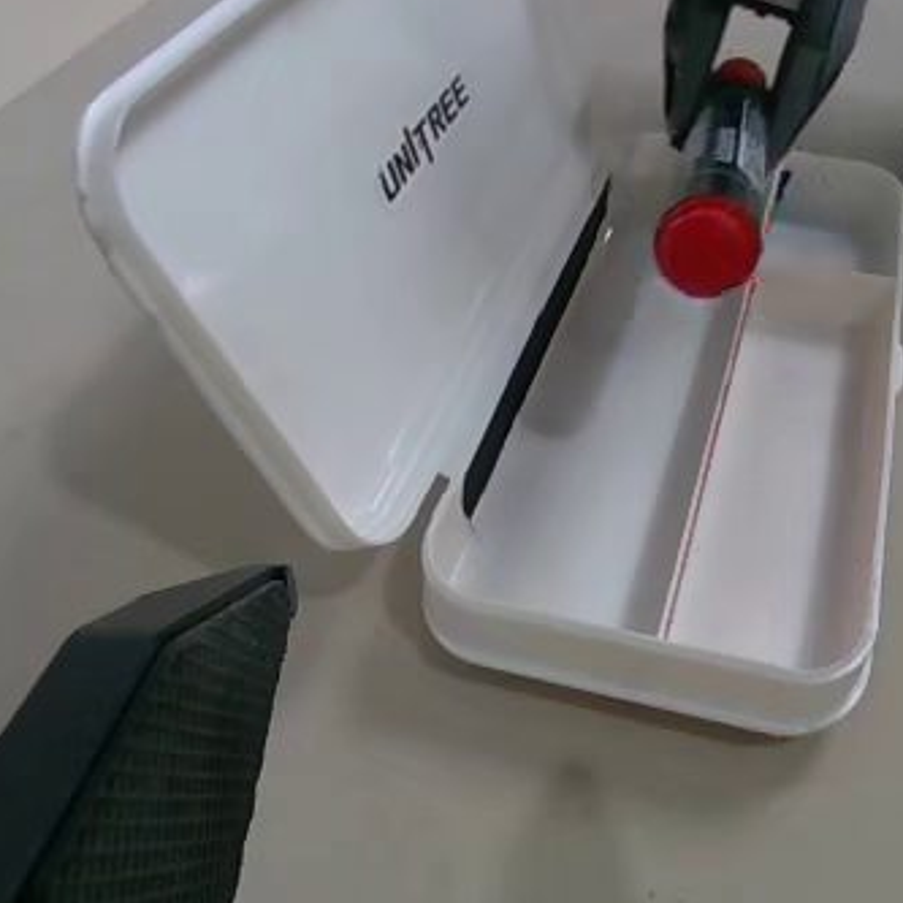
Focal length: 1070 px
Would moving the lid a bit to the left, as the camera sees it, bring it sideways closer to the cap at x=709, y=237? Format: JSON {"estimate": "no"}
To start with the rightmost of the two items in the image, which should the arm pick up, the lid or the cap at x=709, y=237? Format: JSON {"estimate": "the cap"}
